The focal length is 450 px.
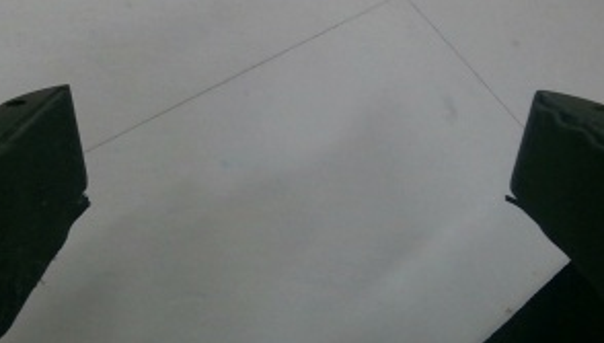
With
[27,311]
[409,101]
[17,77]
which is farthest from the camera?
[409,101]

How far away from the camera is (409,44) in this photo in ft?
0.539

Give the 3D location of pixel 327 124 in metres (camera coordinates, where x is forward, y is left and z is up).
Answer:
(0.145, -0.008, 0.015)

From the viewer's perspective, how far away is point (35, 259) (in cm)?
7.0

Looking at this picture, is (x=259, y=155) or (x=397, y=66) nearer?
(x=259, y=155)

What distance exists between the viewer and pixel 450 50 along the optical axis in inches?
6.59

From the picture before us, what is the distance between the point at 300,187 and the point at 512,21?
11.5cm

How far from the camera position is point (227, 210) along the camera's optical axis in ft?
0.420

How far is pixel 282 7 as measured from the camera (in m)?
0.159

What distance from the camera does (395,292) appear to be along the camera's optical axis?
0.428ft

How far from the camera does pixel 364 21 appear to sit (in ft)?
0.537

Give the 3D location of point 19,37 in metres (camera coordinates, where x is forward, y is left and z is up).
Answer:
(0.133, 0.090, 0.042)

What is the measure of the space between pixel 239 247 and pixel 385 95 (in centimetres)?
7.2

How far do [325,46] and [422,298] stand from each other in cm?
8.8

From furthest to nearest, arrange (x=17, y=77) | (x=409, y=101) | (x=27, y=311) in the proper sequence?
(x=409, y=101) > (x=17, y=77) > (x=27, y=311)

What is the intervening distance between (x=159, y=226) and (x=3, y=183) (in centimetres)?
6.2

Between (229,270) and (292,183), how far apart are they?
0.032m

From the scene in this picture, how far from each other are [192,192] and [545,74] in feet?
0.452

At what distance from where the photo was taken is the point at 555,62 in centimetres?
17.6

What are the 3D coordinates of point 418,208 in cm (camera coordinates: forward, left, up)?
(14.1, -3.6, -1.1)

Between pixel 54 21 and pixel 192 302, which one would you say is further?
pixel 54 21

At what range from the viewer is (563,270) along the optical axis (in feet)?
0.472

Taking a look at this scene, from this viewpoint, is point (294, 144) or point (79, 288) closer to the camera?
point (79, 288)
